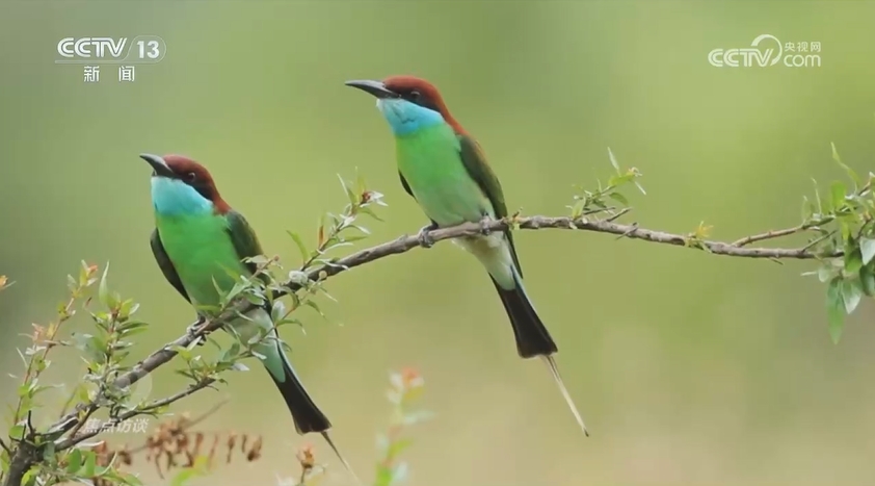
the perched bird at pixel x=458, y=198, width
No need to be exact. 57 mm
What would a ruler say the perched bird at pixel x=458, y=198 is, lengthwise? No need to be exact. 251 mm
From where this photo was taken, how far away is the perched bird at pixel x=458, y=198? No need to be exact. 754 mm
